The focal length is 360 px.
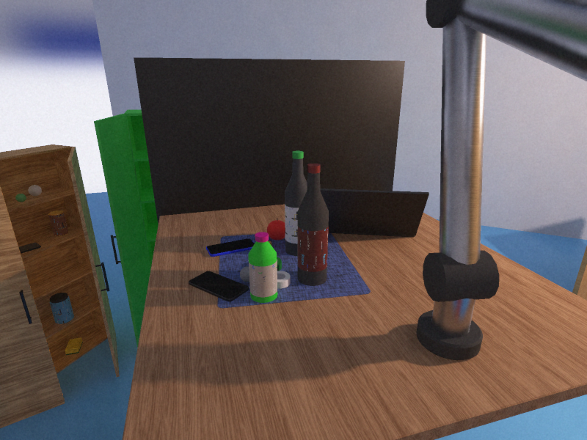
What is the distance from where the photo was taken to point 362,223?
117.4 centimetres

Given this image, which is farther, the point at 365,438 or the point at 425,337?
the point at 425,337

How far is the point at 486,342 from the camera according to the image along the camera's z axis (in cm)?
71.6

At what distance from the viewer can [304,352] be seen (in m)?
0.693

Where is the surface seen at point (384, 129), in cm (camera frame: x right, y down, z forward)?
(38.5, -38.5, 154.2)

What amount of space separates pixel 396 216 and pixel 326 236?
346mm

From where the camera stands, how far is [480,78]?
1.969 feet

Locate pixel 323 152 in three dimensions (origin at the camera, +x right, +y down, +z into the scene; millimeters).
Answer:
(126, -281, 1502)

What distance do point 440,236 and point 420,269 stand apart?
35.7cm

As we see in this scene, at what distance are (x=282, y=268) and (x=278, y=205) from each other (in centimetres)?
55.1

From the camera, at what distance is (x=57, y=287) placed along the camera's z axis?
1.820 meters

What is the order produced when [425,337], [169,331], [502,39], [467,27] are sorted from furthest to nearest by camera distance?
[169,331]
[425,337]
[467,27]
[502,39]

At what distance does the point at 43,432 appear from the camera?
157.1 centimetres

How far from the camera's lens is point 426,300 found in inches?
33.69

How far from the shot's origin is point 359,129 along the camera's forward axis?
4.960 feet

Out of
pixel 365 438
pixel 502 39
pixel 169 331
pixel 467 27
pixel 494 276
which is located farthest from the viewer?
pixel 169 331

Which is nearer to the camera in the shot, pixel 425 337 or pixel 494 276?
pixel 494 276

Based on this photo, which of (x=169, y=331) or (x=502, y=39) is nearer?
(x=502, y=39)

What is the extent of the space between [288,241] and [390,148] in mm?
771

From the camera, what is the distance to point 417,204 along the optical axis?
42.30 inches

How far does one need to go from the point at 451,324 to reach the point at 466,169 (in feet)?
0.931

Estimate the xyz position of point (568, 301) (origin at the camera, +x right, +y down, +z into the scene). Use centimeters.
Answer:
(64.3, 19.0, 85.0)

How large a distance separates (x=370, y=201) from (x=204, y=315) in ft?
1.895
